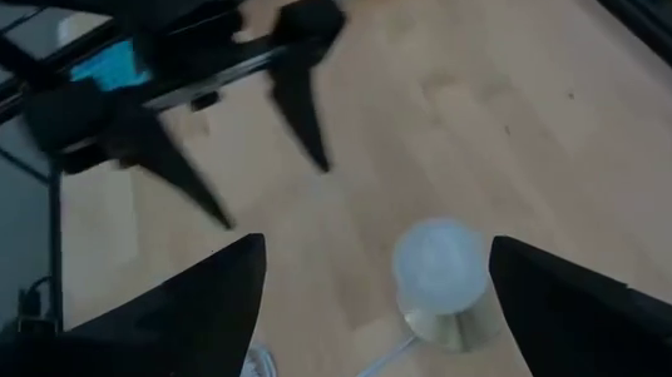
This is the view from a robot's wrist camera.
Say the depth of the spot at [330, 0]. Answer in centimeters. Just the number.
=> 26.7
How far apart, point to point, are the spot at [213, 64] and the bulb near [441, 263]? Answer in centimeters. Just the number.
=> 18.3
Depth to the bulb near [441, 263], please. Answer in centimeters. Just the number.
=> 25.2
